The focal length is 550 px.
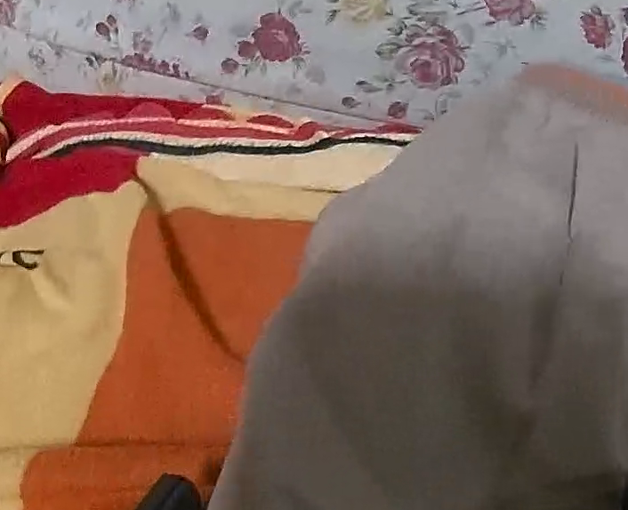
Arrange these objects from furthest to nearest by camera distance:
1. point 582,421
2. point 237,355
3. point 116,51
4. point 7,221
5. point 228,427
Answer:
point 116,51 → point 7,221 → point 237,355 → point 228,427 → point 582,421

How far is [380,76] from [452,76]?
1.31 inches

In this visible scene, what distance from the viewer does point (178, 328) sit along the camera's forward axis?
0.17m

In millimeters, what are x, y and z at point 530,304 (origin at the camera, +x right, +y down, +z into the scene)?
(49, 11, 118)

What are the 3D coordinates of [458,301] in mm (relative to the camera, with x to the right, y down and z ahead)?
(32, 10, 118)

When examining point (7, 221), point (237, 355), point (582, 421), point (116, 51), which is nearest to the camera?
point (582, 421)

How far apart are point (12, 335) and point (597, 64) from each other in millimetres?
263

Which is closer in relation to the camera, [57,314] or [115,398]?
[115,398]

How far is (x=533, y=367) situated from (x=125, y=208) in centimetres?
17.1

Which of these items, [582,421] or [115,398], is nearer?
[582,421]

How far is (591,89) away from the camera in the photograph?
17.0 cm

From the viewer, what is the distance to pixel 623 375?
105 mm

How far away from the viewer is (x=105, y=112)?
0.937 ft

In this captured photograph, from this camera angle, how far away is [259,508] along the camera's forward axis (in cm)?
9.1

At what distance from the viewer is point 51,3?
0.882ft

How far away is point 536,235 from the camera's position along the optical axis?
130mm

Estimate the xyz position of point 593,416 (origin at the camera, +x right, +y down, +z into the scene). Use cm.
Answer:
(5.8, 3.3, 10.1)

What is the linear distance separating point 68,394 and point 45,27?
229mm

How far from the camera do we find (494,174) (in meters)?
0.14

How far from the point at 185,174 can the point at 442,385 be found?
17.4cm

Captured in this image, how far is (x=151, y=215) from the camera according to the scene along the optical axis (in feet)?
0.69

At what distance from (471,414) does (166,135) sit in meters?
0.22
